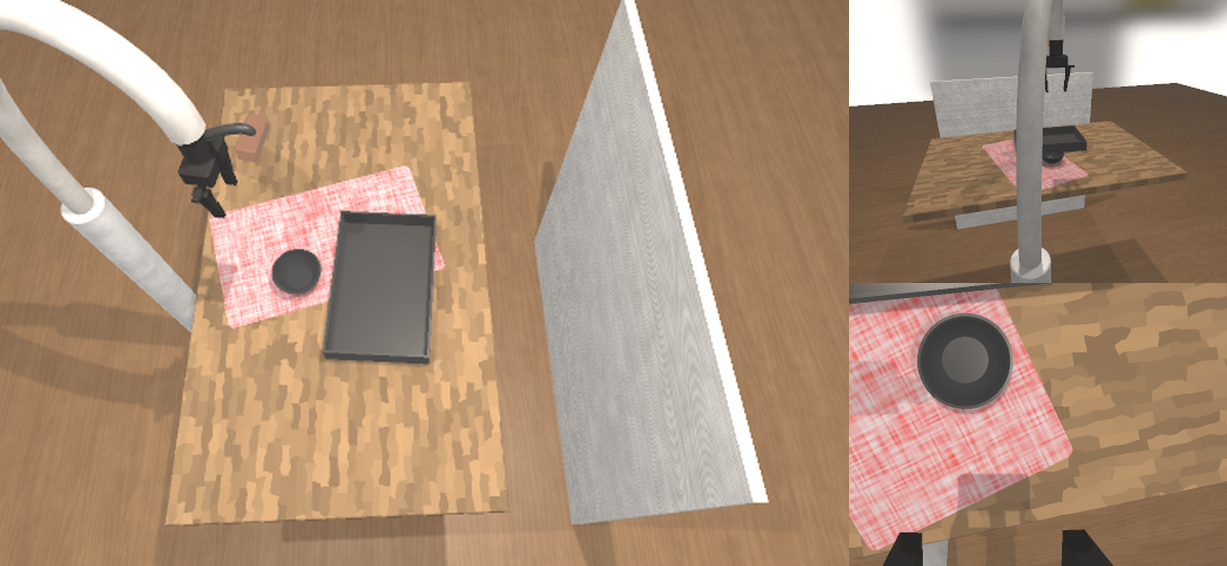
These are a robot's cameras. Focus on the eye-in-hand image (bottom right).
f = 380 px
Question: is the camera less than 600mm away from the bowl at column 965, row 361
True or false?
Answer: true

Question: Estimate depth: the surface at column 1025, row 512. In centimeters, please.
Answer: About 46.6cm from the camera.

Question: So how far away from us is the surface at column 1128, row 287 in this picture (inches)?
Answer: That's 17.0in.

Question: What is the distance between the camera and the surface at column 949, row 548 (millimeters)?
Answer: 1358mm, roughly.

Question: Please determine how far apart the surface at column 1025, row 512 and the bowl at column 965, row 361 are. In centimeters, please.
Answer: ~19.1cm

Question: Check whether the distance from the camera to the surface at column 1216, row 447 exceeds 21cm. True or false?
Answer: true

